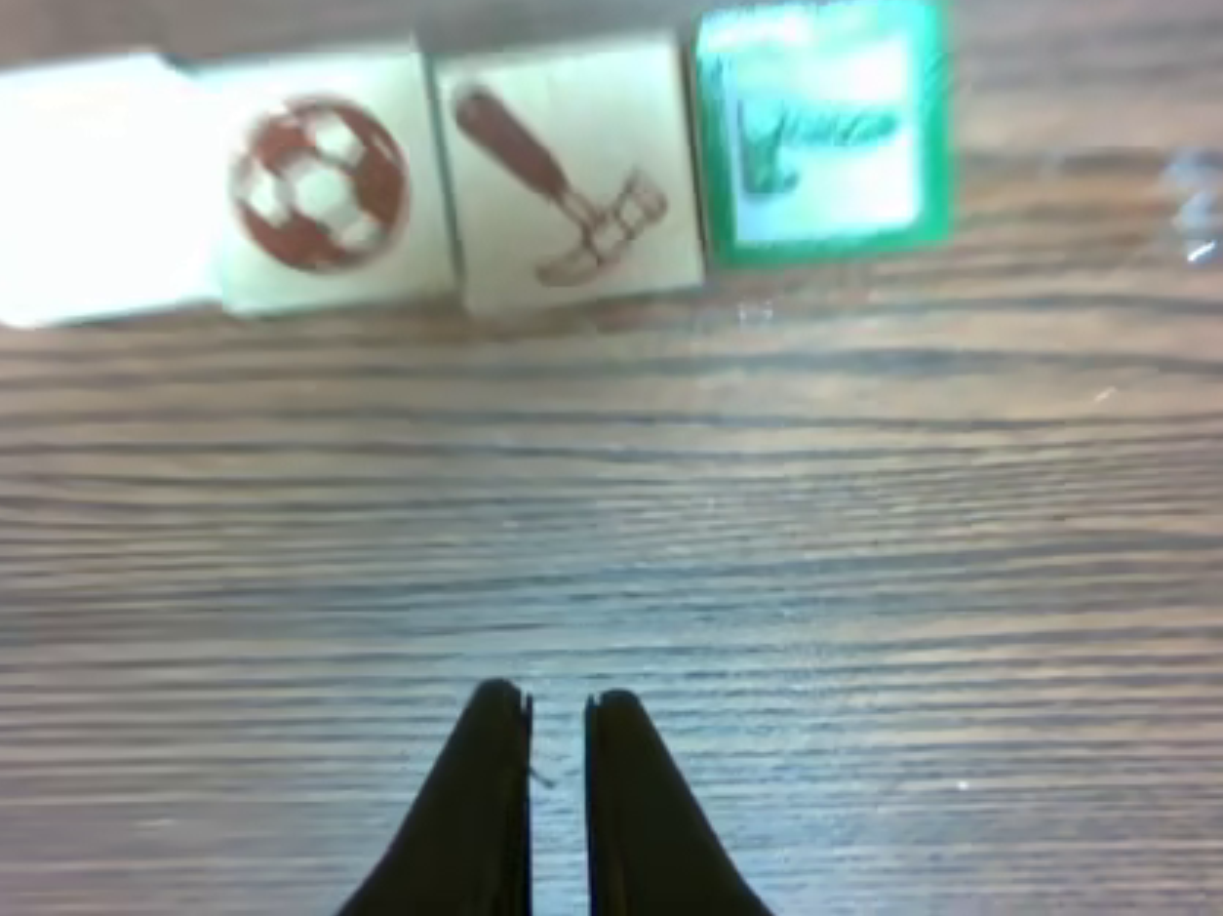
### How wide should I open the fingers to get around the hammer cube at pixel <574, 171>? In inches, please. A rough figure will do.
1in

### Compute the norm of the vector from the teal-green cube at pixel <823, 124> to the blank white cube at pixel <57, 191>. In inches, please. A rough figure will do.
4in

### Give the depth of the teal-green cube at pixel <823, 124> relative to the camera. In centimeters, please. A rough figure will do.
11cm

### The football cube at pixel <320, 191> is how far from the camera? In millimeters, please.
116mm

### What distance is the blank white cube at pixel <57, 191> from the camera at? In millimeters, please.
117mm

